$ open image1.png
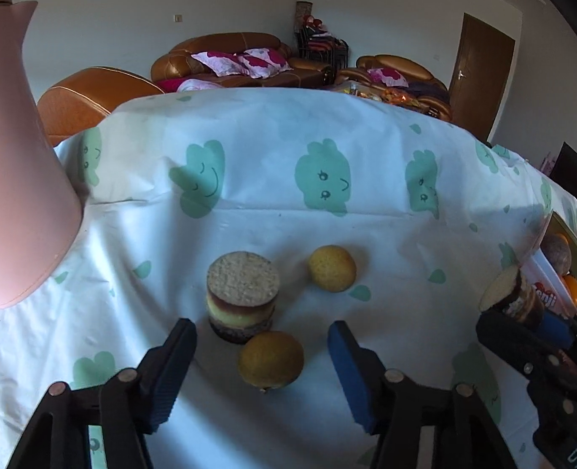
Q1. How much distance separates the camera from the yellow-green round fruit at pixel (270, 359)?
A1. It's 8.9 cm away.

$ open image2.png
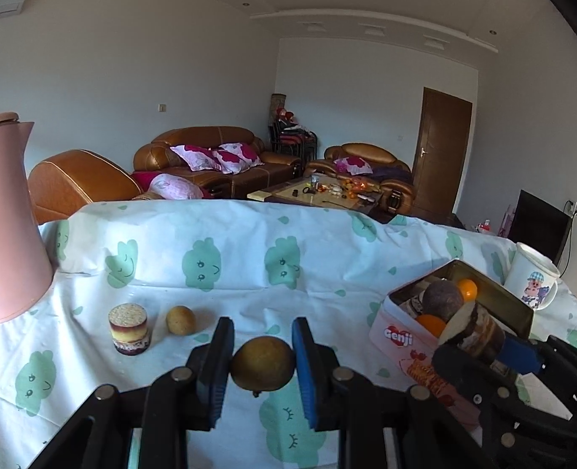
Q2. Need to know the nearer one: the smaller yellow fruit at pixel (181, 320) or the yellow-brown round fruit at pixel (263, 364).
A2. That's the yellow-brown round fruit.

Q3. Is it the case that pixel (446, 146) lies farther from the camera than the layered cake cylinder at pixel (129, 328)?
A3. yes

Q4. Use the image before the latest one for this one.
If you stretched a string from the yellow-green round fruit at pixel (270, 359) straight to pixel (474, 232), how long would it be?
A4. About 22.5 cm, straight-line.

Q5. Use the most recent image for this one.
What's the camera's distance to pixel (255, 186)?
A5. Around 262.3 cm.

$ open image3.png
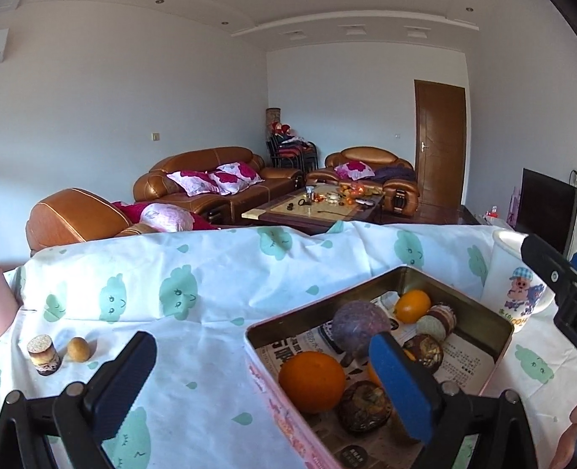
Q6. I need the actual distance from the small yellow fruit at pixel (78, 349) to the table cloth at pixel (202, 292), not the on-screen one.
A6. The distance is about 14.9 cm.

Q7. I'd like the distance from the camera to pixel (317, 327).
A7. Maybe 22.5 cm.

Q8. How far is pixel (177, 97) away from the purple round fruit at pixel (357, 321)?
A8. Straight line: 327.9 cm.

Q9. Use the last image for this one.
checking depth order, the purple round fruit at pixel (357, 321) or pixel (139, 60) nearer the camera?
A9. The purple round fruit at pixel (357, 321) is closer to the camera.

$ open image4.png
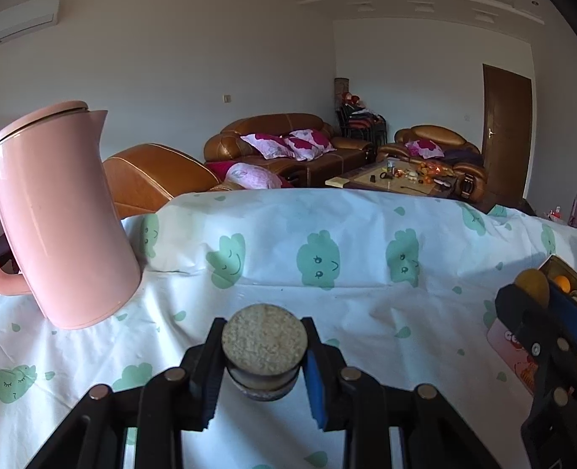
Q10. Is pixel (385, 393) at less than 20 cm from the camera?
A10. yes

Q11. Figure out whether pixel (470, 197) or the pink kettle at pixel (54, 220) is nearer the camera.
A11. It's the pink kettle at pixel (54, 220).

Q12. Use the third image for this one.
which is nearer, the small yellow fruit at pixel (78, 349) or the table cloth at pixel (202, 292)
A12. The small yellow fruit, by the look of it.

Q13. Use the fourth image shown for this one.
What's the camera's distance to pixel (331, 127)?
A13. 366.1 cm, roughly.

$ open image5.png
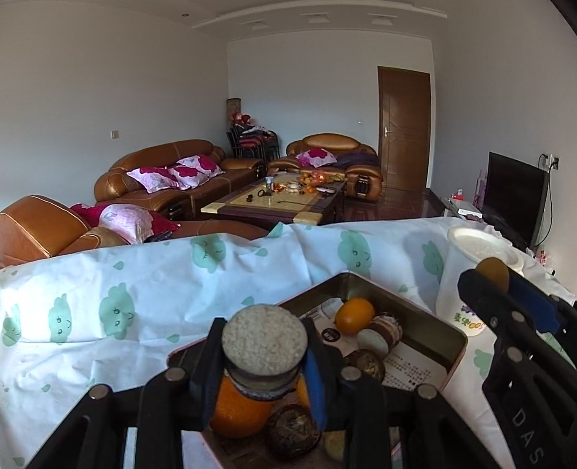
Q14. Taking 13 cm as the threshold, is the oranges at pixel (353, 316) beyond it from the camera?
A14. yes

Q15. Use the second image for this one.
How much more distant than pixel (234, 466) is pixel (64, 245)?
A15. I'd say 13.7 cm.

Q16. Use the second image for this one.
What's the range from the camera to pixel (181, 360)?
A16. Depth: 17.0 cm.

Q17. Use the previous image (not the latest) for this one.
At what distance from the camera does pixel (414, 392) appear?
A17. Looks like 6.4 cm.

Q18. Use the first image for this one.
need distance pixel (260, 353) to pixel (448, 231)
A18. About 18.8 cm.

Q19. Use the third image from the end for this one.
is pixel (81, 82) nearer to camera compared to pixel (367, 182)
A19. yes

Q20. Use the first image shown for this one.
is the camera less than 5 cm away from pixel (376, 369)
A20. no

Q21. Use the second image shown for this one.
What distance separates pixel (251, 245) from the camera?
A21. Around 28.6 cm.

